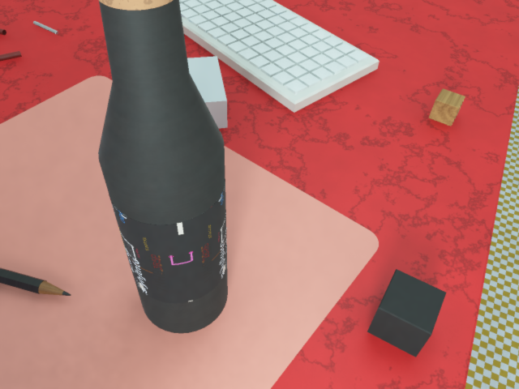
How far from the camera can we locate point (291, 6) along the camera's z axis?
24.68 inches

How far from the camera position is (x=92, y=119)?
45.1 centimetres

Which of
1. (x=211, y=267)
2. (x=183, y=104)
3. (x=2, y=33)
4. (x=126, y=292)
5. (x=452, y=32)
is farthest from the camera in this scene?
(x=452, y=32)

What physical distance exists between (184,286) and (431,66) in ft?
1.36

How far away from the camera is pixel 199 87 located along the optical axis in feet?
1.44

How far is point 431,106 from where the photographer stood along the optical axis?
487mm

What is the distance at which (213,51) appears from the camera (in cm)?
53.1

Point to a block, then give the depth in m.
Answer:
(407,313), 0.287 m

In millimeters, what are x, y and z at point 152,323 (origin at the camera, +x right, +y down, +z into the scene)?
(-72, 86, 312)

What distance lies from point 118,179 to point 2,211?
0.716 ft

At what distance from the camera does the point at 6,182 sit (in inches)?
15.42

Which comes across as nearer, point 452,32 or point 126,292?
point 126,292

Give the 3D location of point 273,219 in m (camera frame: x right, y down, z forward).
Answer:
(0.011, 0.020, 0.376)

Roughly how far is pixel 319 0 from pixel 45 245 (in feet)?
1.60

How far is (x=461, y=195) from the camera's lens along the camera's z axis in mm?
402

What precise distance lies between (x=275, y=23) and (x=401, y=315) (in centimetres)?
39.7

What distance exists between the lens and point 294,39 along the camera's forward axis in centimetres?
53.6

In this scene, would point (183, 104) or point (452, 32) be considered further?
point (452, 32)
